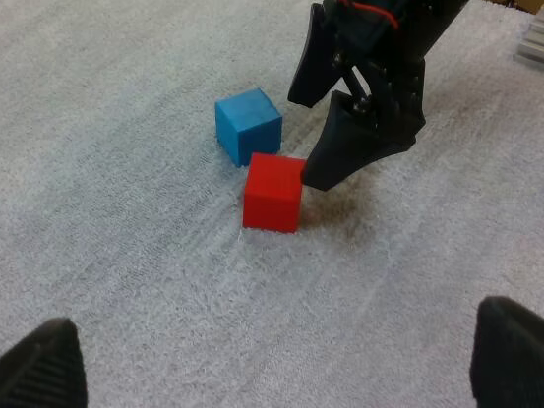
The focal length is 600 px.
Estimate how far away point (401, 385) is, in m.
0.345
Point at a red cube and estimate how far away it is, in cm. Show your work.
Location: (273, 193)
Edge pixels: (269, 229), (277, 155)
Apparent span = sqrt((277 - 269)**2 + (229 - 155)**2) = 74 px
Real span ~ 5.3 cm
Distance from the camera = focal length * real span / apparent span = 600 * 5.3 / 74 = 43.0 cm
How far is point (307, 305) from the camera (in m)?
0.380
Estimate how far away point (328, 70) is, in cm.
41.6
